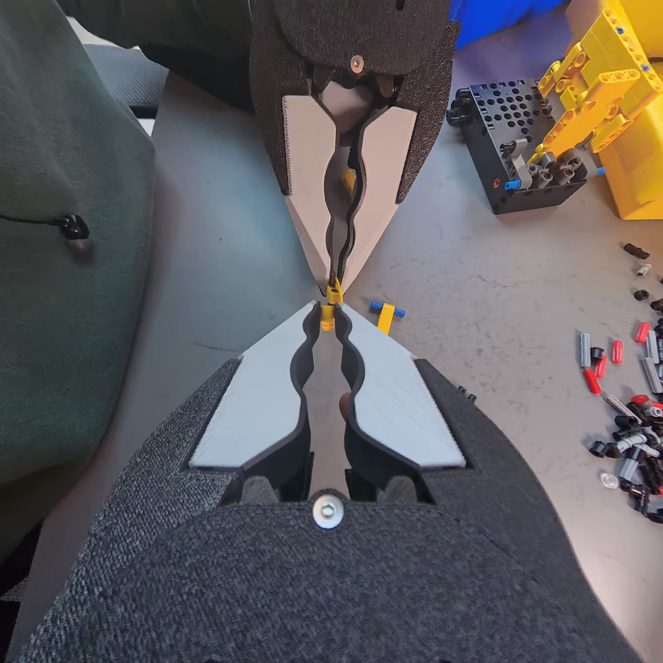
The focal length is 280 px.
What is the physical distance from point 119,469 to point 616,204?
0.403 m

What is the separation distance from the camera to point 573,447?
0.177 meters

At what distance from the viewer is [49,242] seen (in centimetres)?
14.7

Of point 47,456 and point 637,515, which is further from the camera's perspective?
point 637,515

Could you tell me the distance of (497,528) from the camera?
0.173 feet

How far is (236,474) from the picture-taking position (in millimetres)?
61

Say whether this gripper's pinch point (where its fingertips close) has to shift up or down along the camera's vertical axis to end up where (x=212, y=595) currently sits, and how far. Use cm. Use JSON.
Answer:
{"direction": "down", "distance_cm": 5.4}

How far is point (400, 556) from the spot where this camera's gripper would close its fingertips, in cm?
11.9

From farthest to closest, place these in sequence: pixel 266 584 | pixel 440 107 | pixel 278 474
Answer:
pixel 440 107
pixel 278 474
pixel 266 584

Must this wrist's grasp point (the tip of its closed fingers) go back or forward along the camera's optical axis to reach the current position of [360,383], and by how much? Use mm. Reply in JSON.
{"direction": "back", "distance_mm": 59}

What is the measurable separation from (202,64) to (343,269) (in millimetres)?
226

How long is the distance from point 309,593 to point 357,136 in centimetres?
16.9

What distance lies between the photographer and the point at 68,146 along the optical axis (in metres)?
0.157

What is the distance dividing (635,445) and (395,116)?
0.239 metres

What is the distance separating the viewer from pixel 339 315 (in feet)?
0.411

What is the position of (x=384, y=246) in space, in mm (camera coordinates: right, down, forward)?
(40, -64, 209)

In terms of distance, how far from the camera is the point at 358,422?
7.3cm

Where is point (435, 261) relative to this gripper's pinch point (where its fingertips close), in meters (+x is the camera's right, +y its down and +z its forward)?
(0.077, -0.038, 0.055)

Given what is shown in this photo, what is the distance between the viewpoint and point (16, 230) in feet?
0.446

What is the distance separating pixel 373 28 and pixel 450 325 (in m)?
0.159

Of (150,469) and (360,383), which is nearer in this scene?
(150,469)

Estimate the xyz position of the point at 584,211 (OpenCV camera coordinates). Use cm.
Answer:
(20.4, -9.7, 22.4)

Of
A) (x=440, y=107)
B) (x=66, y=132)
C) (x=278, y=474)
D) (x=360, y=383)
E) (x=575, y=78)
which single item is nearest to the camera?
(x=278, y=474)

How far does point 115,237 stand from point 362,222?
0.153m

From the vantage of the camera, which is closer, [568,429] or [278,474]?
[278,474]

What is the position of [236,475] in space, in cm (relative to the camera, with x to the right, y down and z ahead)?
(-2.1, 3.2, 6.1)

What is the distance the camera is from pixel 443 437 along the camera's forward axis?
70 mm
